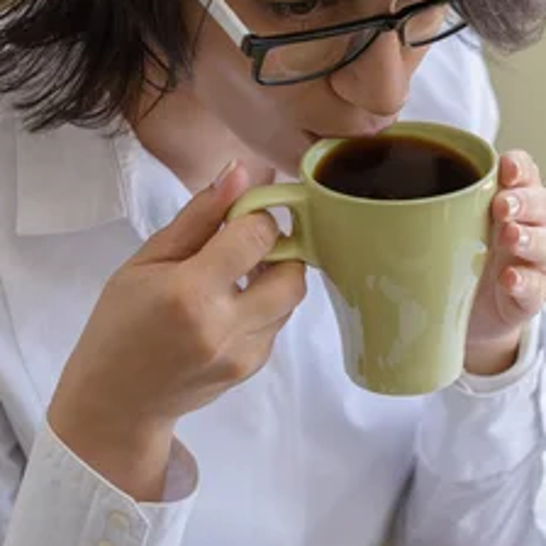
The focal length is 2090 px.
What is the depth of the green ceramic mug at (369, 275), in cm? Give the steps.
Endpoints: (396, 123), (395, 398)
Actual size ≈ 13.4 cm
Apparent size = √((396 − 395)² + (398 − 123)²) = 275 px
Distance from the camera = focal length × actual size ÷ apparent size = 2090 × 13.4 ÷ 275 = 101.8 cm
